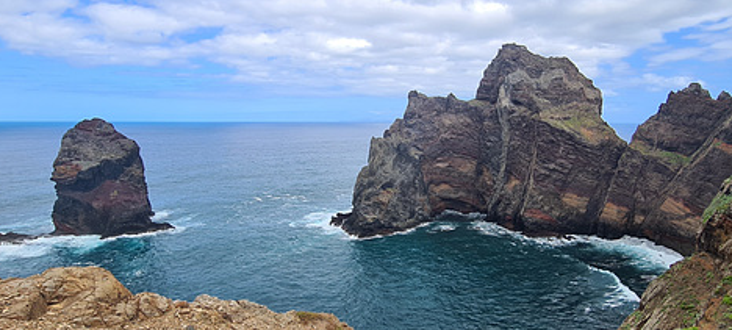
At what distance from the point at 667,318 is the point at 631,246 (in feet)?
169

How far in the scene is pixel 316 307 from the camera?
54289mm

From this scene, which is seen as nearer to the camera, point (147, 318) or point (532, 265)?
point (147, 318)

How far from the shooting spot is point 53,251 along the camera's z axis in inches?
3018

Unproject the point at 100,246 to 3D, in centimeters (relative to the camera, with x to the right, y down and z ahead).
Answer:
(-4309, 1331, 8029)

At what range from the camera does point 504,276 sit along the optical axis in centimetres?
6249

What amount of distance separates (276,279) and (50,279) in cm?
4758

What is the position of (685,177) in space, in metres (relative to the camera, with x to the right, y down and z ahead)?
(49.06, 1.91, 71.02)

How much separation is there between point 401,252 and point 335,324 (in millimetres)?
55120

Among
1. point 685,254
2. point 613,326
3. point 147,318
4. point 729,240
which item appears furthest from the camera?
point 685,254

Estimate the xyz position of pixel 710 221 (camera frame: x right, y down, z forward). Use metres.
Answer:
(26.31, 4.29, 35.17)

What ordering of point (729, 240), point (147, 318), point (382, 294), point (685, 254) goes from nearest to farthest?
point (147, 318) < point (729, 240) < point (382, 294) < point (685, 254)

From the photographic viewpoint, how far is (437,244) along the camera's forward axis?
7832 cm

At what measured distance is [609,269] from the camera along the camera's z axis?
6375 cm

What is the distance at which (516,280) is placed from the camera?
199ft

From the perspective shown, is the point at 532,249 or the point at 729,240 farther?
the point at 532,249

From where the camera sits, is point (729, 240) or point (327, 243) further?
point (327, 243)

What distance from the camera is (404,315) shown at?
51571mm

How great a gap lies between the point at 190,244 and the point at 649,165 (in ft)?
250

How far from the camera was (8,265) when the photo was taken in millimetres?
69990

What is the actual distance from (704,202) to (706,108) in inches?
691

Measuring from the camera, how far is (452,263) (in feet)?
224

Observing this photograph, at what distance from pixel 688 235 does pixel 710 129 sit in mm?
19518
